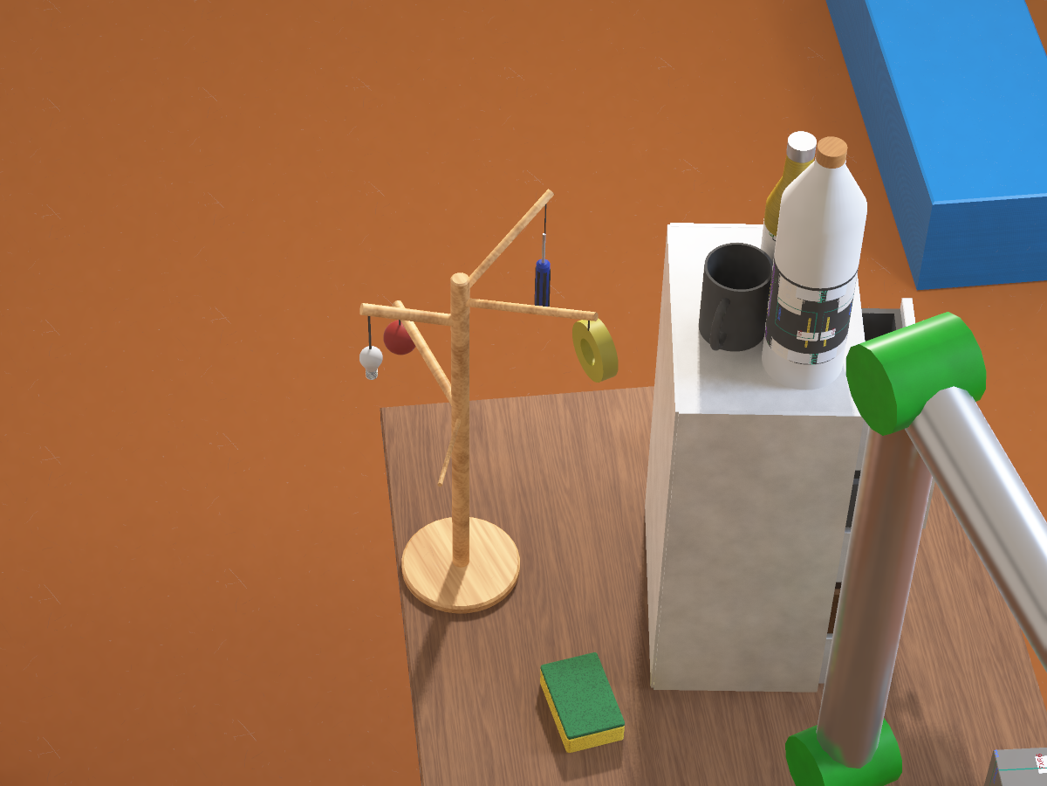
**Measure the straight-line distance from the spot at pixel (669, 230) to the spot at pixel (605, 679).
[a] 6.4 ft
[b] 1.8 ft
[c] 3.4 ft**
b

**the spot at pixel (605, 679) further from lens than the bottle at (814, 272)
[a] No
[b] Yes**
b

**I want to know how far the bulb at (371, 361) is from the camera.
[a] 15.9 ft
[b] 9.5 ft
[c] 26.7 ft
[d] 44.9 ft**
b

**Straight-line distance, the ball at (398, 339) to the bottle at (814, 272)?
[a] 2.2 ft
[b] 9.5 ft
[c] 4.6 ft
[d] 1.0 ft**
a

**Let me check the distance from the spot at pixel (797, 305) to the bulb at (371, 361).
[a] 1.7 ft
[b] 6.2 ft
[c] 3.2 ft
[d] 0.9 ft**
a

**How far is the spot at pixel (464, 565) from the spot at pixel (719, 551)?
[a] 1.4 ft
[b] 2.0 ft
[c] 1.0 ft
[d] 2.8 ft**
a

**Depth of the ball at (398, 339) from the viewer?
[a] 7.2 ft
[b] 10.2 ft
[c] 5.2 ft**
b

